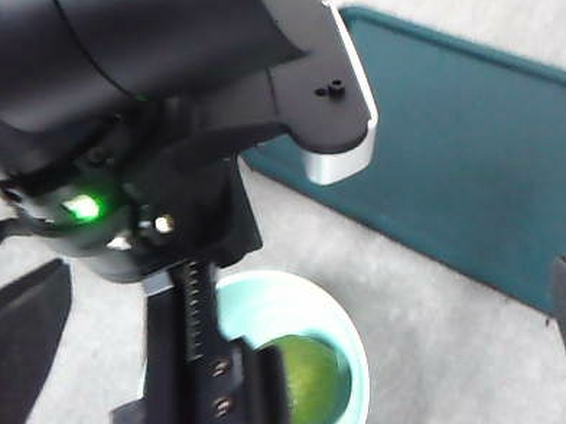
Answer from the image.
Which direction and how far sideways to align the fingertips with the teal bowl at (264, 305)? Answer: Left 1.1 in
Along the approach direction, how far must the gripper still advance to reach the teal bowl? Answer: Approx. 8.4 in
To center the gripper's aim on the teal bowl, which vertical direction in the camera picture? Answer: Down
